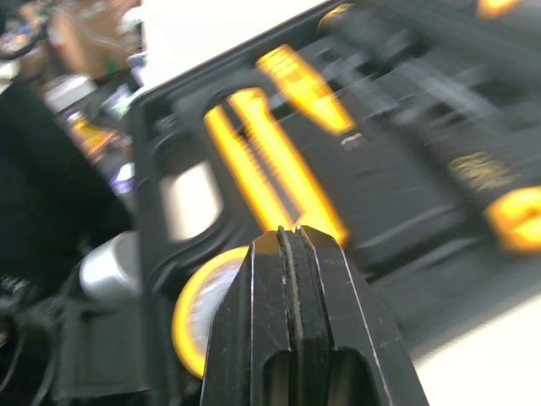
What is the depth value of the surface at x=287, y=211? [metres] 0.139 m
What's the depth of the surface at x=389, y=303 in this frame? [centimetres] 11.1 cm
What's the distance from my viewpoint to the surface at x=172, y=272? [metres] 0.138 m
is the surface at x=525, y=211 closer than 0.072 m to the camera nope
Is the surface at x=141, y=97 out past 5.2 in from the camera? yep
